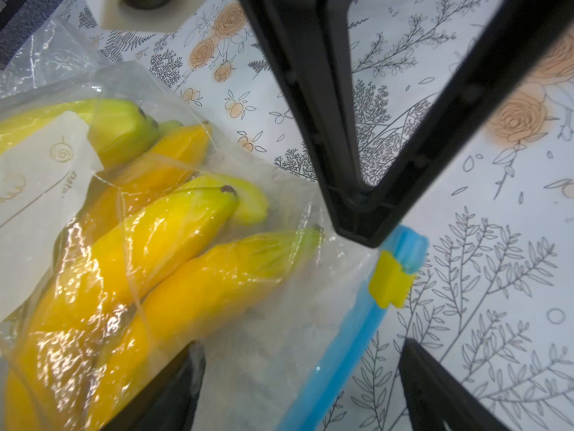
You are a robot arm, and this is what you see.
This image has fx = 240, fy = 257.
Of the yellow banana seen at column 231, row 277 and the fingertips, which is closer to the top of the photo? The yellow banana seen at column 231, row 277.
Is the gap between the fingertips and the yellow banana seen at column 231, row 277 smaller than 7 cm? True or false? True.
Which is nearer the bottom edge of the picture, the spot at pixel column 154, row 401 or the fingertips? The spot at pixel column 154, row 401.
